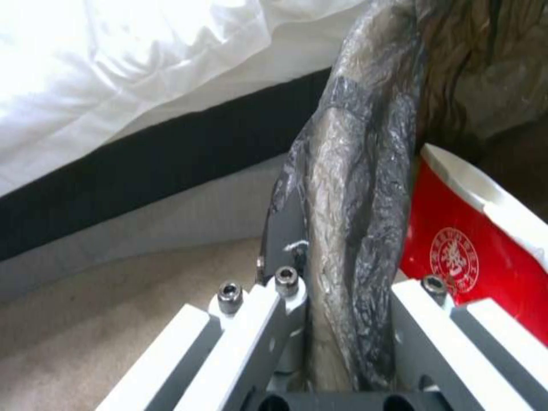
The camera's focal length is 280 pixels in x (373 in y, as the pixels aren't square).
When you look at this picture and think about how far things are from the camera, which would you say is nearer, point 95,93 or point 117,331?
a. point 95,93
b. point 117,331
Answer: a. point 95,93
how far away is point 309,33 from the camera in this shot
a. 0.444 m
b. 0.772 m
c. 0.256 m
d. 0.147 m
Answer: a. 0.444 m
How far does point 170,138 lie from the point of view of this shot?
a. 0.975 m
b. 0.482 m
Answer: b. 0.482 m
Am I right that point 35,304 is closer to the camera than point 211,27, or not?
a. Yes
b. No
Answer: b. No
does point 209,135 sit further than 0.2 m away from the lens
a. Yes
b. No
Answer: a. Yes
